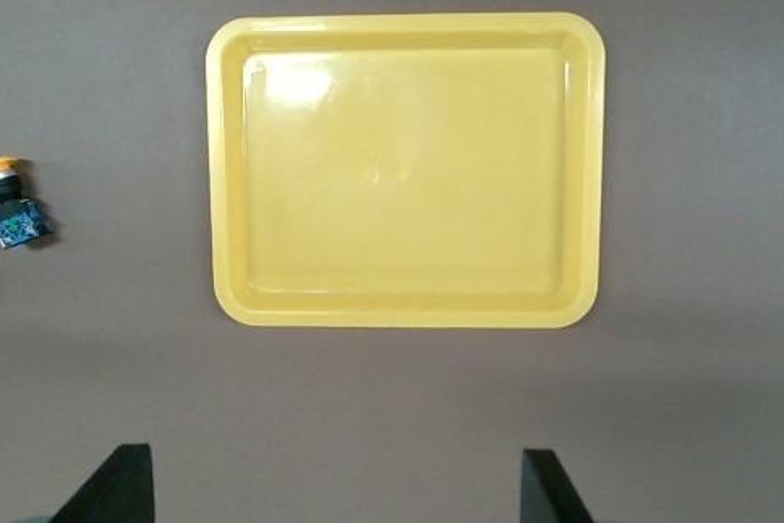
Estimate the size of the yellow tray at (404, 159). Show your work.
Real span ≈ 33.4 cm
Opposite edges: (211, 170), (600, 170)
Span in the image = 600 - 211 = 389 px
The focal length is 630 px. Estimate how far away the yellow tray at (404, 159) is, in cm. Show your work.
Depth = focal length · real span / span in the image = 630 · 33.4 / 389 = 54.1 cm
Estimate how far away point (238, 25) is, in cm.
53.2
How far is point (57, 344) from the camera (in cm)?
59.8
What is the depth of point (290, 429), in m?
0.593
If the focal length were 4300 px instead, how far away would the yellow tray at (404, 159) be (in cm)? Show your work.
Depth = focal length · real span / span in the image = 4300 · 33.4 / 389 = 369.2 cm
